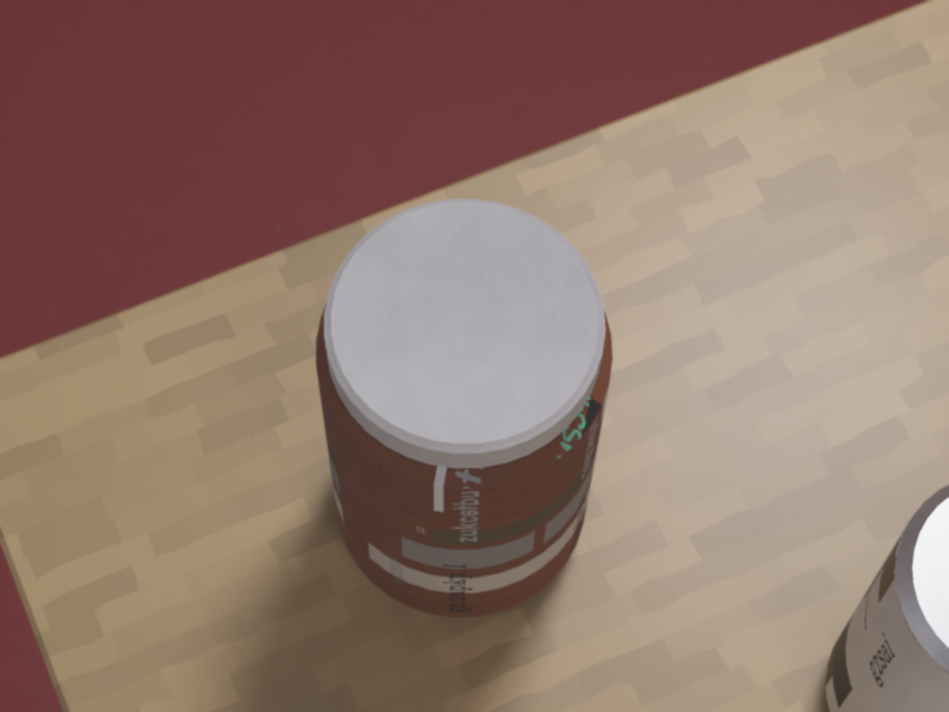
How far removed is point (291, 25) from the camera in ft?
5.780

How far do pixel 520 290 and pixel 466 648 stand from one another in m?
0.158

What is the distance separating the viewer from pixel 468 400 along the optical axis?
1.821 feet

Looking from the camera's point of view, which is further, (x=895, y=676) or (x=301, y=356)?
(x=301, y=356)

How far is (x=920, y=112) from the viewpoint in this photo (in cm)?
76.5

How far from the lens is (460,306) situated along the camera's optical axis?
56.7 centimetres

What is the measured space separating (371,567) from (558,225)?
0.506 feet

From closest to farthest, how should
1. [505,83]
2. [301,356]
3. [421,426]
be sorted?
1. [421,426]
2. [301,356]
3. [505,83]

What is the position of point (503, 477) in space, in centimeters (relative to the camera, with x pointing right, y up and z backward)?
(0.8, -3.4, -56.6)

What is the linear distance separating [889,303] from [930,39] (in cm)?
11.5

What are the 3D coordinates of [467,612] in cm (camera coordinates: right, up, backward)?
(-0.2, -8.4, -67.1)

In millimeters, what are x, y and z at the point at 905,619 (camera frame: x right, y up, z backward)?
(118, -72, -561)

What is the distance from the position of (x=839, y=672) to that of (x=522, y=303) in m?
0.172

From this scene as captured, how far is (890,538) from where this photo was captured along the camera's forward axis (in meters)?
0.695

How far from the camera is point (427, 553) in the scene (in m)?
0.620

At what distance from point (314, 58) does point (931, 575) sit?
4.117 ft

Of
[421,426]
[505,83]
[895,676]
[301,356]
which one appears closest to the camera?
[421,426]

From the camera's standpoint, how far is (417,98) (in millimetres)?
1733

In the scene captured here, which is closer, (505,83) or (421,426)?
(421,426)

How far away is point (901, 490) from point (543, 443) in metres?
0.191

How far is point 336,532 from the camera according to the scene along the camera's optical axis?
0.693 metres

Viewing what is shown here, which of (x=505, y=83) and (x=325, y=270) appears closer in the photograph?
(x=325, y=270)

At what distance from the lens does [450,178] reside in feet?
5.582
